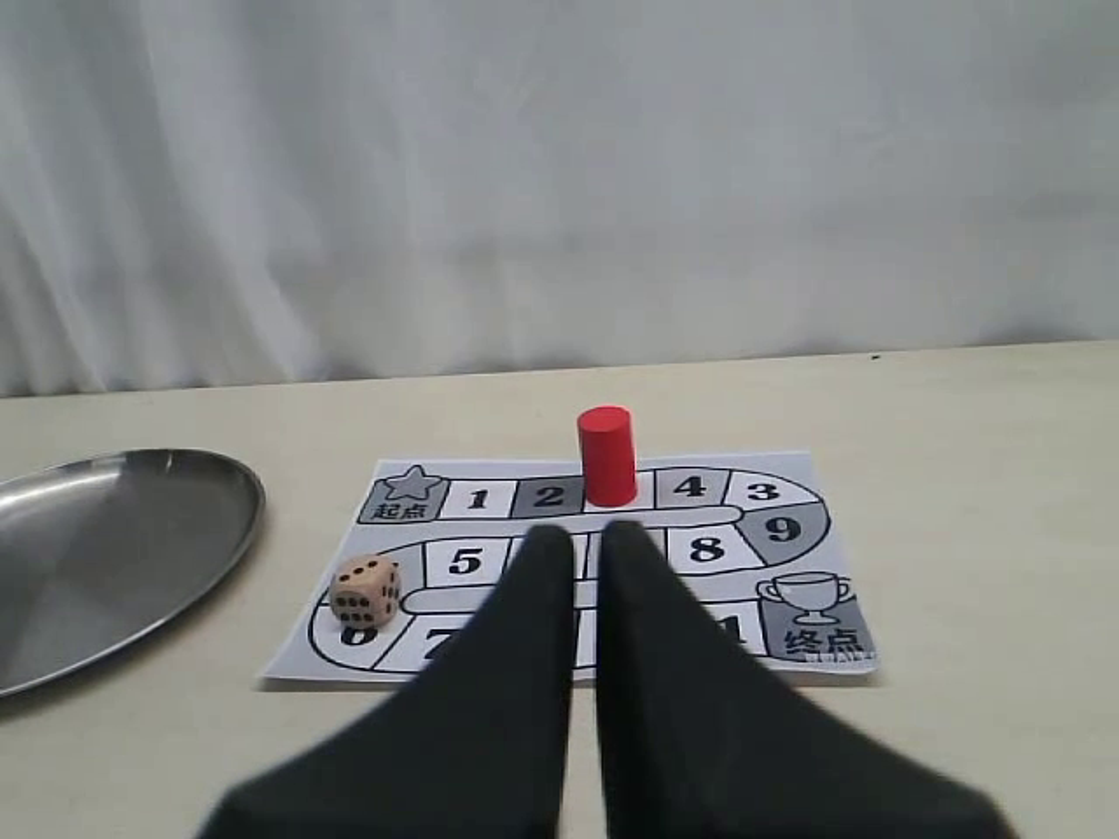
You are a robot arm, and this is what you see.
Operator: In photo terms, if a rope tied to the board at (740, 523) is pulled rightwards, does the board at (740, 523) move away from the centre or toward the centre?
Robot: away from the centre
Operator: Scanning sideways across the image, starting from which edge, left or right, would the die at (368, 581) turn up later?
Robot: right
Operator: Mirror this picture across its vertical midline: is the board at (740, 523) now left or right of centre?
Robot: left
